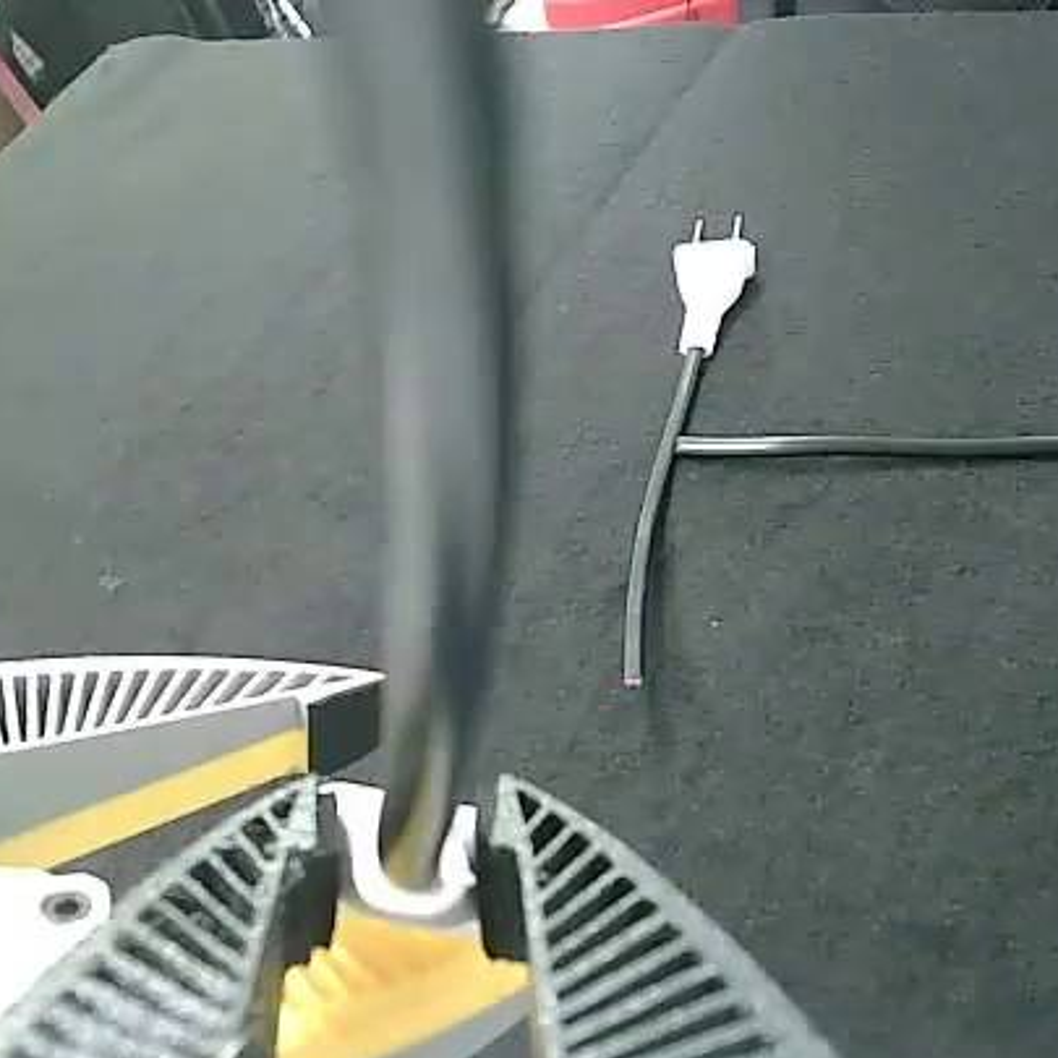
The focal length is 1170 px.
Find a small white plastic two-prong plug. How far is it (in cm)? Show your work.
Pixel: (714, 267)
Edge pixels: (678, 288), (745, 283)
Span in the image = √((745 - 678)² + (288 - 283)²) = 67 px
Actual span ≈ 1.9 cm
Depth = focal length × actual span / span in the image = 1170 × 1.9 / 67 = 33.2 cm
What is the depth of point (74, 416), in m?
0.419
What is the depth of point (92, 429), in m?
0.411
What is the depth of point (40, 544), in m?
0.384
